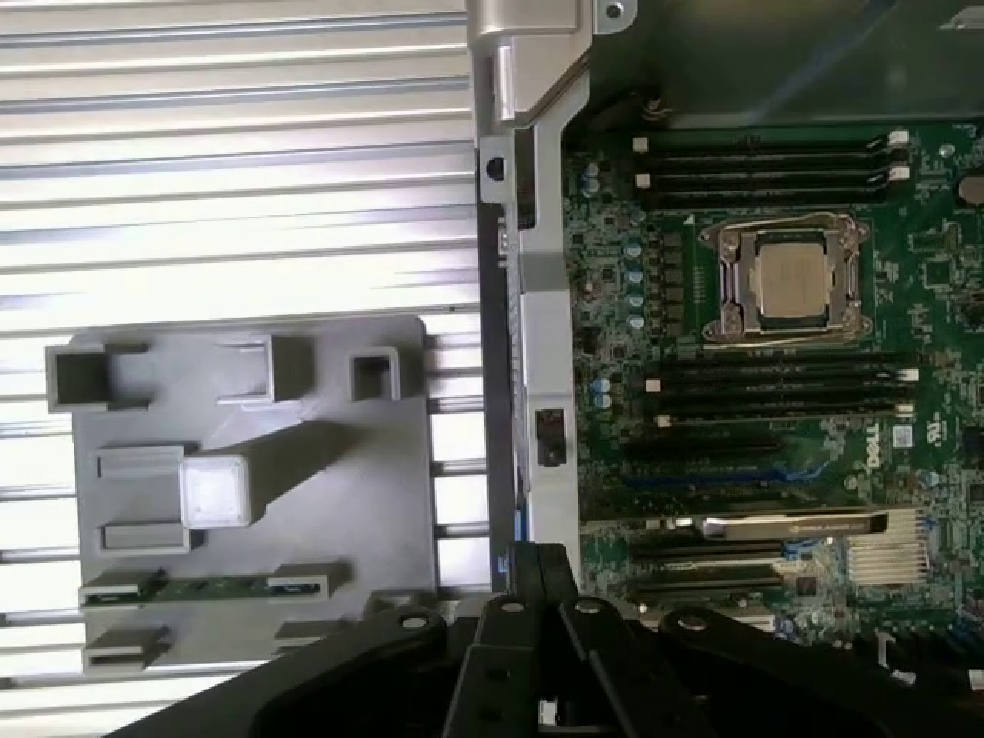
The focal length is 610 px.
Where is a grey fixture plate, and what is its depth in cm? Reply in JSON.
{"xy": [354, 478], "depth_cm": 37.0}
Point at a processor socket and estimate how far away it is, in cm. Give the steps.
Position in the image: (787, 279)
Edge pixels: (720, 283), (859, 276)
Span in the image = √((859 - 720)² + (283 - 276)²) = 139 px
Real span ≈ 8.1 cm
Distance from the camera = focal length · real span / span in the image = 610 · 8.1 / 139 = 35.5 cm
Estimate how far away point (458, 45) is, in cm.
37.3
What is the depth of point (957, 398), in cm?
35.6
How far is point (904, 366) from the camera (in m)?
0.354
